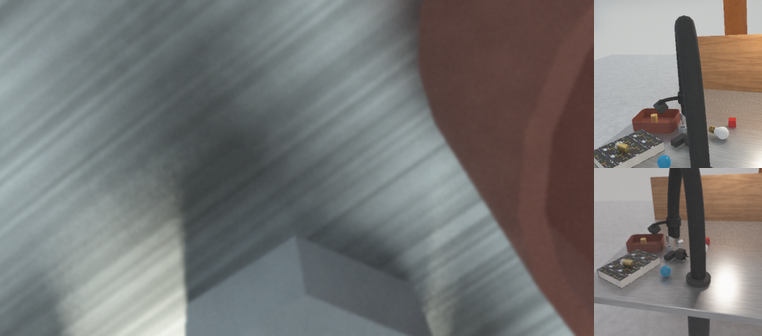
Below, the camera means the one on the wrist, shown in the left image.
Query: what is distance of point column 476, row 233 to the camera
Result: about 13.3 cm
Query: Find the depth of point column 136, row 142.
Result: about 12.4 cm
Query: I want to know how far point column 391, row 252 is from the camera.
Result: about 13.3 cm
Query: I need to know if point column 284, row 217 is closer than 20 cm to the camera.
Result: yep
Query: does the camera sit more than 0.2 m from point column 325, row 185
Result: nope
